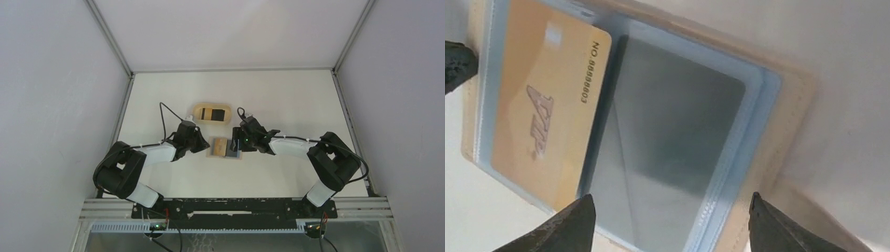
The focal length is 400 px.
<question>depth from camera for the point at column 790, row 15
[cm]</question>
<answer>Its depth is about 13.9cm.</answer>
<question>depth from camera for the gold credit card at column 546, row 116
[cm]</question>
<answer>It's roughly 17.9cm from the lens.</answer>
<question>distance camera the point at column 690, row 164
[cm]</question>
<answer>I'd say 16.6cm.</answer>
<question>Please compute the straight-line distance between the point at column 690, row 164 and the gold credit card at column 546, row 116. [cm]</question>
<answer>They're about 6.7cm apart.</answer>
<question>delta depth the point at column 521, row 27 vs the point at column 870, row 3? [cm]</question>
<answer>4.9cm, approximately.</answer>
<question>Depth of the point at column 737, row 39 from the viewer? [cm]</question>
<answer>Its depth is about 14.8cm.</answer>
